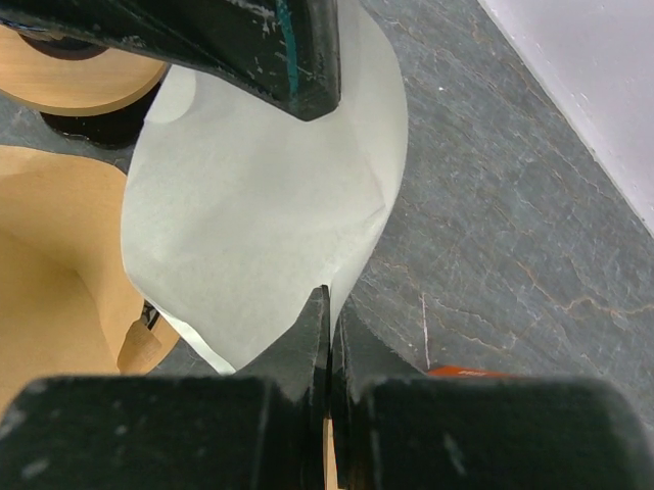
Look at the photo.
* **measured depth of pixel <502, 167> (inches):** 18.5
* **pixel <565, 277> observed depth (inches):** 18.4
* **pixel <13, 373> observed depth (inches):** 7.0
* **pixel <90, 88> range from camera (inches):** 10.3
* **more distant of pixel <615, 115> / pixel <81, 216>:** pixel <615, 115>
